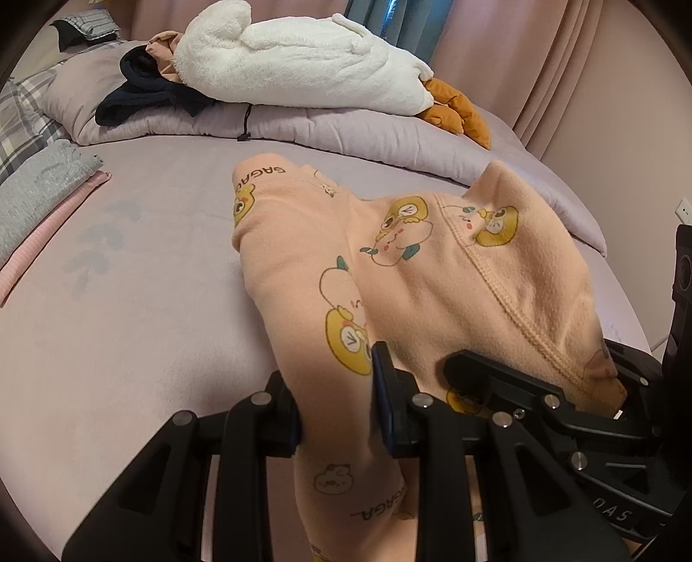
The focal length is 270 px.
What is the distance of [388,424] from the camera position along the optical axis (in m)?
0.068

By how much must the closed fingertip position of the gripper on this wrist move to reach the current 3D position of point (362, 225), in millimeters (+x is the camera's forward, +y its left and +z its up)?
(8, -8, 66)

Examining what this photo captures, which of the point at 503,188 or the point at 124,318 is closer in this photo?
the point at 503,188

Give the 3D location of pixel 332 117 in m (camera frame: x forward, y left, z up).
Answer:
(0.384, 0.024, 0.279)

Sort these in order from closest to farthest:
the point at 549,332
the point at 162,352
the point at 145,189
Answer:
1. the point at 549,332
2. the point at 162,352
3. the point at 145,189

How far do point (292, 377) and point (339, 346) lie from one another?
17 millimetres

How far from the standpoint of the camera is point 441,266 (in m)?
0.111

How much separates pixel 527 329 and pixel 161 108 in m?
0.569

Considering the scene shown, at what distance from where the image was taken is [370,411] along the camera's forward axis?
7.9 cm

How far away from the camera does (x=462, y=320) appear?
3.99 inches

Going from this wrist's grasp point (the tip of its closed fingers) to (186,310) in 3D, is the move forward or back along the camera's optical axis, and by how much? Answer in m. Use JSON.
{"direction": "forward", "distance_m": 0.052}

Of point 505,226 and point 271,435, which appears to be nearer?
point 271,435

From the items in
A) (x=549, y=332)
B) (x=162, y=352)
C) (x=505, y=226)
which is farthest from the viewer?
(x=162, y=352)

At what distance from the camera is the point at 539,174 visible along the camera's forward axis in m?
0.547

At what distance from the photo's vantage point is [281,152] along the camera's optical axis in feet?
1.239

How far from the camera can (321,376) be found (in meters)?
0.077

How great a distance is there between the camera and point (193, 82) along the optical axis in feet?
0.854

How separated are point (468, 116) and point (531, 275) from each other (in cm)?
65.5

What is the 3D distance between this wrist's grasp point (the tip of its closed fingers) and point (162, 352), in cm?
13.4

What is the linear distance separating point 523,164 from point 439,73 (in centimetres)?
77.6

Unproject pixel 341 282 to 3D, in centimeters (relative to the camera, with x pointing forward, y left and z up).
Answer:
(9.5, 0.2, 0.1)

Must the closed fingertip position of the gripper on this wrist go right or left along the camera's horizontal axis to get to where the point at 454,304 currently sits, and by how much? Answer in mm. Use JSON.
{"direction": "right", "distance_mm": 44}

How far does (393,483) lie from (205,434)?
0.067 meters

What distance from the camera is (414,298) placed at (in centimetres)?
11.2

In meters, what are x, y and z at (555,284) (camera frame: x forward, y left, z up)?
(0.083, -0.082, 0.001)

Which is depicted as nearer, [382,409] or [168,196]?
[382,409]

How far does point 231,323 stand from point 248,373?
0.137 ft
